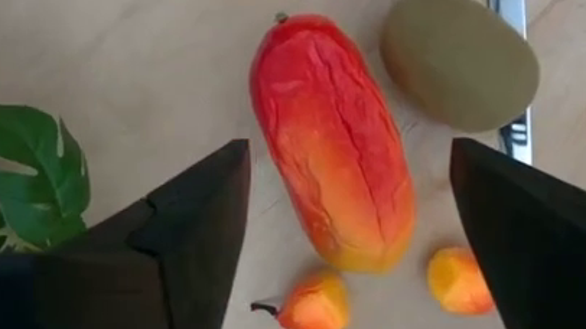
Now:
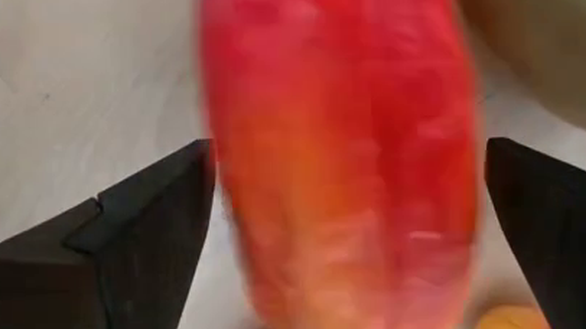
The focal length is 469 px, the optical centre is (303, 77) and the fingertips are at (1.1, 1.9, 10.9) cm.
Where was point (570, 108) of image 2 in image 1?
[446, 118]
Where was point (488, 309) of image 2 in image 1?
[437, 253]
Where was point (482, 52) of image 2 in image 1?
[403, 95]
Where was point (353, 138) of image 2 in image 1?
[340, 135]
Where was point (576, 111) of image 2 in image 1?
[448, 119]
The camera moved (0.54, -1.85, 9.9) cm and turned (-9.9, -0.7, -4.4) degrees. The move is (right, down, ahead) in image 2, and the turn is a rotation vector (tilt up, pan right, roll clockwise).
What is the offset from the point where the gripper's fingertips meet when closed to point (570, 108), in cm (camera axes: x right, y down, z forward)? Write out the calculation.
In image 1: (446, 118)
Lens distortion: small
Without the rotation = (446, 118) rotated by (9.9, 0.7, 4.4) degrees = (452, 48)
Shift in x = 452 - 570 = -118 px
Pixels from centre = 452 - 303 = 149 px
Depth = (focal length * move right - pixels from centre * move ahead) / shift = (469 * 0.54 - 149 * 9.9) / (-118) = (253.26 - 1475.1) / (-118) = -1221.84 / (-118) = 10.4 cm
Right of the camera = (x - centre x) * depth / focal length = (570 - 303) * 10.4 / 469 = 5.9 cm
Down from the camera = (y - centre y) * depth / focal length = (108 - 77) * 10.4 / 469 = 0.7 cm
From the fingertips = (right, down, depth) - fingertips = (5.9, 0.7, 10.4) - (1.1, 1.9, 10.9) = (4.8, -1.2, -0.5) cm
Between the fingers? maybe
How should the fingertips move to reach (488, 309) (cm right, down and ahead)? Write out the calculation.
In image 1: (437, 253)
Lens distortion: small
Without the rotation = (437, 253) rotated by (9.9, 0.7, 4.4) degrees = (426, 175)
Shift in y = 175 - 309 = -134 px
Pixels from centre = 175 - 77 = 98 px
Depth = (focal length * move down - pixels from centre * move ahead) / shift = (469 * (-1.85) - 98 * 9.9) / (-134) = (-867.65 - 970.2) / (-134) = -1837.85 / (-134) = 13.7 cm
Right of the camera ~ 5.5 cm
Down from the camera ~ 6.9 cm
From the fingertips = (right, down, depth) - fingertips = (5.5, 6.9, 13.7) - (1.1, 1.9, 10.9) = (4.4, 5.0, 2.8) cm
Between the fingers? no
